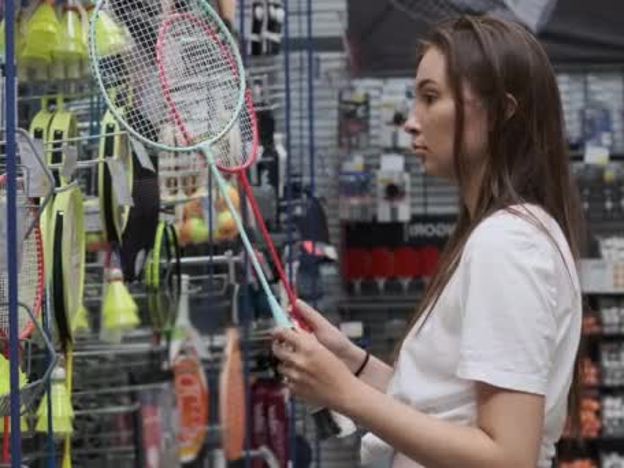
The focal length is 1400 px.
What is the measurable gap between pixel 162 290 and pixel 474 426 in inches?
92.7

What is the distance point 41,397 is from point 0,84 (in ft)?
3.08

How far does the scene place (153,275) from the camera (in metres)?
4.10

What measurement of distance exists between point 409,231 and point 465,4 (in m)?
2.09

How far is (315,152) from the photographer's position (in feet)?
25.1

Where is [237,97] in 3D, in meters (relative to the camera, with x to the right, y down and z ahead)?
(-0.15, -0.27, 2.73)

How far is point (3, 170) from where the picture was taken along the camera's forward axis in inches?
108

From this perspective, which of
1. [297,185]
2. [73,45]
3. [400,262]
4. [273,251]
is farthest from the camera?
[400,262]

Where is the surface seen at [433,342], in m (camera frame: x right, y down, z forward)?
(0.18, 0.16, 2.07)

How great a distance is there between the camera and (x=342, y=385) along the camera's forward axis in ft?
6.64

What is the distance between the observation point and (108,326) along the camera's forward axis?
3670mm

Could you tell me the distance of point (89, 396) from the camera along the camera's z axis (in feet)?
15.9

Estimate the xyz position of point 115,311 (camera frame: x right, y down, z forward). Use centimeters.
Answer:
(-51, 20, 362)

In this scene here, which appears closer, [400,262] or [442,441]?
[442,441]

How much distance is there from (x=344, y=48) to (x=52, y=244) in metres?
4.83

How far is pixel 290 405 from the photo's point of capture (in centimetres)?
575

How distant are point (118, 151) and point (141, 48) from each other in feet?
1.94

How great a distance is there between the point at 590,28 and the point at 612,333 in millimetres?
1697

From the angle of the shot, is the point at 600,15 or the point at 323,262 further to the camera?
the point at 600,15

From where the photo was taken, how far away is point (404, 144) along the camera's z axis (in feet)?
24.4

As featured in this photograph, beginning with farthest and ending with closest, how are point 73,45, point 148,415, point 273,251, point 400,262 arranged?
point 400,262, point 148,415, point 73,45, point 273,251

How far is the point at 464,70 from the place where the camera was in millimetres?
2085

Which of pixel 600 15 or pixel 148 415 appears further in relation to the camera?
pixel 600 15
